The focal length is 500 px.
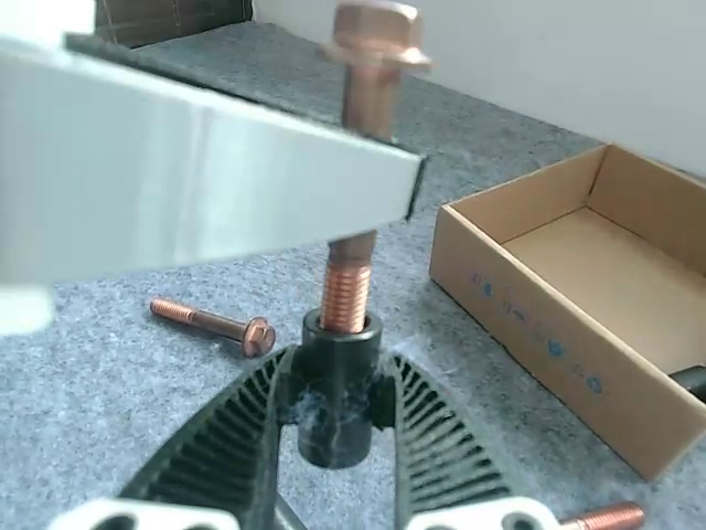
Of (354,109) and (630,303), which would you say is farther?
(630,303)

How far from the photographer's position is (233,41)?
66.8cm

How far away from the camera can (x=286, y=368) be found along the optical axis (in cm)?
11.2

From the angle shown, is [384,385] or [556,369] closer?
[384,385]

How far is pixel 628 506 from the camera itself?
0.200 metres

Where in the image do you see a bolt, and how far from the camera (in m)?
[215, 322], 0.263 m

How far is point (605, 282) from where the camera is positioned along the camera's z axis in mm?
307

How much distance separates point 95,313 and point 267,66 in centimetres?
41.1

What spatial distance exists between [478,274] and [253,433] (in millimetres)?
189

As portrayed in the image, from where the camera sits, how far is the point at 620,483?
0.700 ft

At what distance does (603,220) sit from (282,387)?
0.313m

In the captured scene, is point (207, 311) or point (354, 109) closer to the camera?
point (354, 109)

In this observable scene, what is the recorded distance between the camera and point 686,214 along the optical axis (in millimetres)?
308

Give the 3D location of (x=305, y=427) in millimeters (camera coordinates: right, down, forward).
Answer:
(-14, 37, 114)

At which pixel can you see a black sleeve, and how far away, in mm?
(337, 387), 110 mm

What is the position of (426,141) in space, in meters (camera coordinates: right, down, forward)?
(0.055, -0.112, 0.452)

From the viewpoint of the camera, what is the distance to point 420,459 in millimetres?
88

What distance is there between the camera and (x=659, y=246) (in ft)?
1.082

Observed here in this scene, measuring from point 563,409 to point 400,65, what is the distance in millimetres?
203
